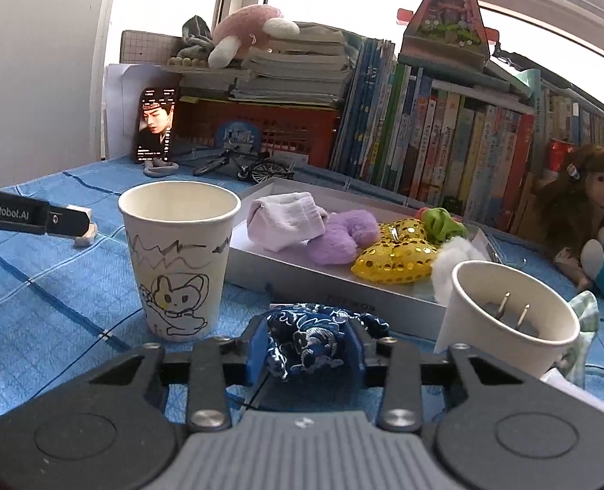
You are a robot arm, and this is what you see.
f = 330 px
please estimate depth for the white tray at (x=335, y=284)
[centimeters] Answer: Roughly 24 centimeters
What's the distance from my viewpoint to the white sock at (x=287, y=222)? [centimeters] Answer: Roughly 31 centimeters
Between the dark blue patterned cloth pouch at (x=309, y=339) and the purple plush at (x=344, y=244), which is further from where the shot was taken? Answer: The purple plush
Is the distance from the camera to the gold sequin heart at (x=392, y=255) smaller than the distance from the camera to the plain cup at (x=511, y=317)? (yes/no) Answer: No
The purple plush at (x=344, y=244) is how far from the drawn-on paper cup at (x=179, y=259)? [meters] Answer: Roughly 0.17 meters
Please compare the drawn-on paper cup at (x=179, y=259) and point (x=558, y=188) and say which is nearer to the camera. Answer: The drawn-on paper cup at (x=179, y=259)
